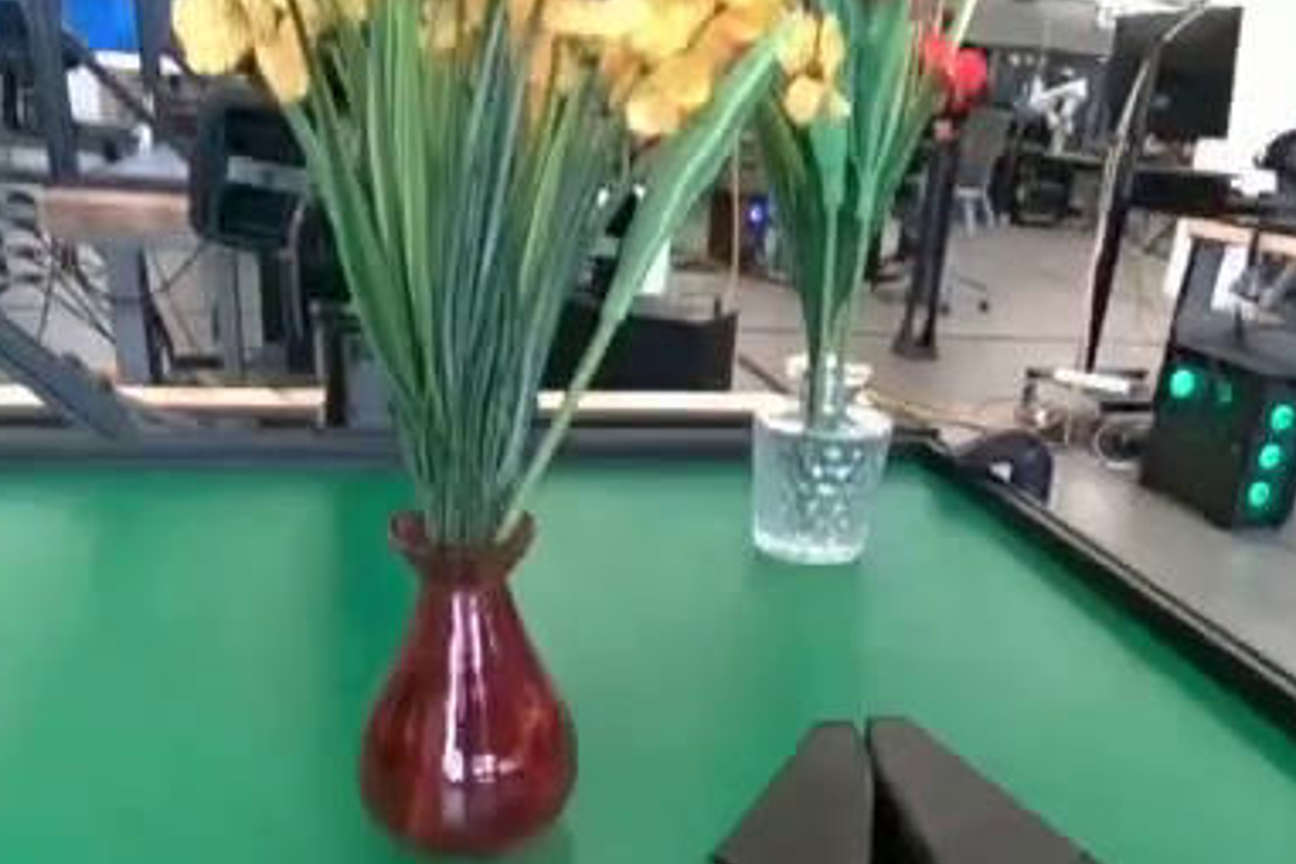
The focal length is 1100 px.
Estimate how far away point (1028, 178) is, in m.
4.763
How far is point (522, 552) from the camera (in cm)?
34.0
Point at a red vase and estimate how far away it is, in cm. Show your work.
Position in the image: (464, 716)
Endpoints: (454, 856), (496, 557)
Size in pixels = √((496 - 454)² + (856 - 557)²) = 302 px
Physical size ≈ 9.4 cm
Depth = focal length × physical size / size in pixels = 1100 × 9.4 / 302 = 34.2 cm
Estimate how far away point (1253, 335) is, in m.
3.694
